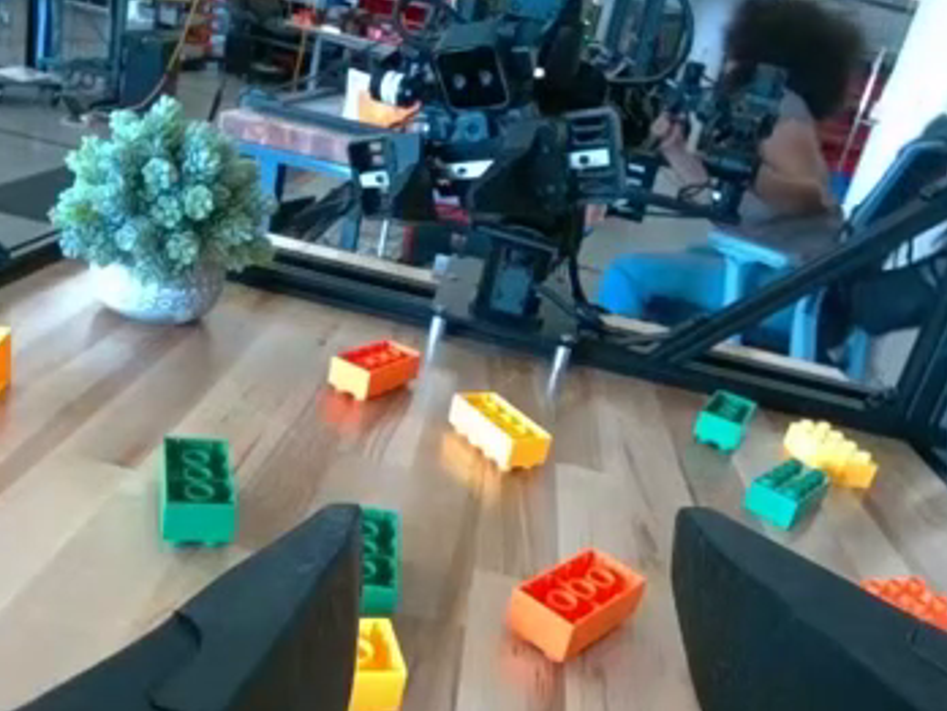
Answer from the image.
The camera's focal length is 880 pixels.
Seen from the camera, does reaching the orange-red block located at column 570, row 606 from its left put the hand between the green block located at column 194, row 456 and the orange-red block located at column 570, row 606?
a. yes
b. no
a
Would it be wrong to deny that the orange-red block located at column 570, row 606 is to the left of the green block located at column 194, row 456, from the camera's perspective?
a. no
b. yes
a
